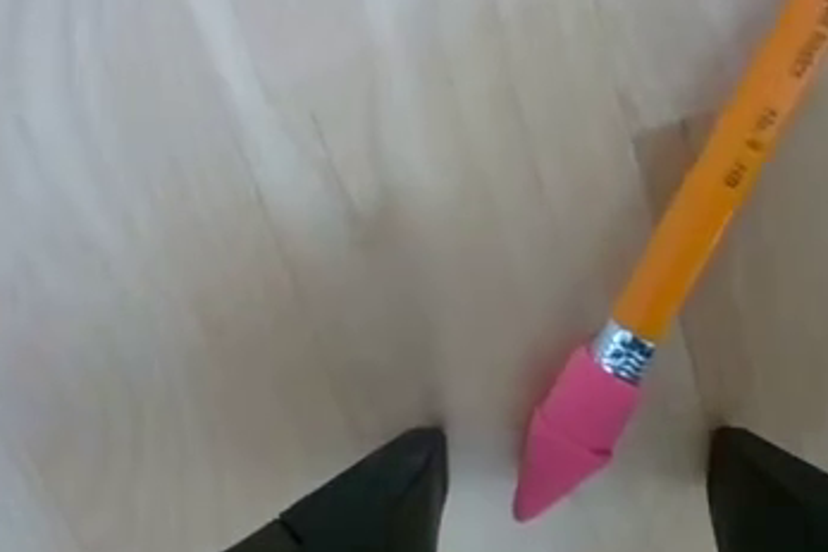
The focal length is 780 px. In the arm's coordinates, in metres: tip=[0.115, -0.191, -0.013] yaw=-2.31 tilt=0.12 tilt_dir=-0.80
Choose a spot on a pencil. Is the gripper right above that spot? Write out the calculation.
Pencil: pixel (581, 416)
Where the gripper would land: (576, 466)
Offset right in the picture ≈ 0.000 m
Offset up in the picture ≈ 0.011 m
Picture right, in the arm's axes = (cos(yaw), sin(yaw)) = (cos(-2.31), sin(-2.31)) = (-0.674, -0.739)
Picture up, in the arm's axes = (-sin(yaw), cos(yaw)) = (0.739, -0.674)
Move = offset right * picture right + offset up * picture up = 0.000 * (-0.674, -0.739) + 0.011 * (0.739, -0.674) = (0.008, -0.007) m
New position = tip + move = (0.115, -0.191) + (0.008, -0.007) = (0.123, -0.198) m
Length of the move = sqrt(0.008^2 + (-0.007)^2) = 0.011 m
Lined up (within 0.02 m)? 0.011 < 0.02, so yes
